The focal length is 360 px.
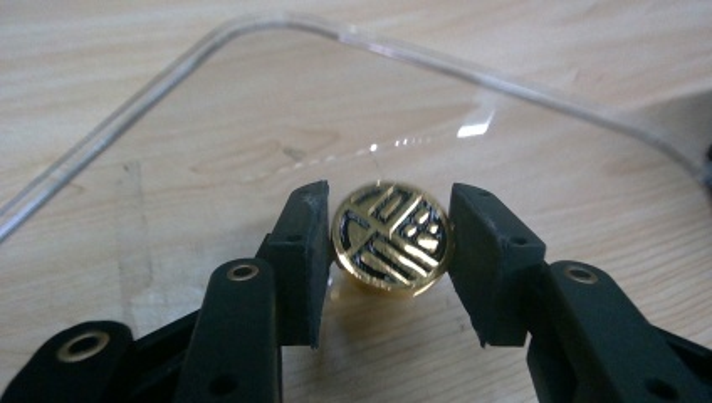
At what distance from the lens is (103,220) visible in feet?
0.421

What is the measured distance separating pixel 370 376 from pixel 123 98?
155 millimetres

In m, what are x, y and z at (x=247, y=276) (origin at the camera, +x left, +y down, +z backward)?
(0.021, 0.015, -0.071)

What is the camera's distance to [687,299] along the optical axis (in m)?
0.130

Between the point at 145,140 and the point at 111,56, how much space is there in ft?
0.203

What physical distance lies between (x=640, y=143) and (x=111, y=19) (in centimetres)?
27.6

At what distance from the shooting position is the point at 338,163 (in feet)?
0.494

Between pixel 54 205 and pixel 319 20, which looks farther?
pixel 319 20

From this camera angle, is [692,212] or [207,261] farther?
[692,212]

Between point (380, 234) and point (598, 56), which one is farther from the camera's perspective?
point (598, 56)

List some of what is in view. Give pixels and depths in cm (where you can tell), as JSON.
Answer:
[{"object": "round gold knob", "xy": [390, 240], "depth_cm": 9.0}, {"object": "clear lid", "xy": [469, 93]}]

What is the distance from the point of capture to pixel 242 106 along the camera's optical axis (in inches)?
6.46

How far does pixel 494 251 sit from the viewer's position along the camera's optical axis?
7.6 cm

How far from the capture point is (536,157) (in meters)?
0.162

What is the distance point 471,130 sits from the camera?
168mm

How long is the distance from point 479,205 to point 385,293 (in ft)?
0.103

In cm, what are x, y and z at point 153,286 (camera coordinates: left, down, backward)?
(6.5, 2.8, -11.8)

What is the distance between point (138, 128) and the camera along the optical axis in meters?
0.152
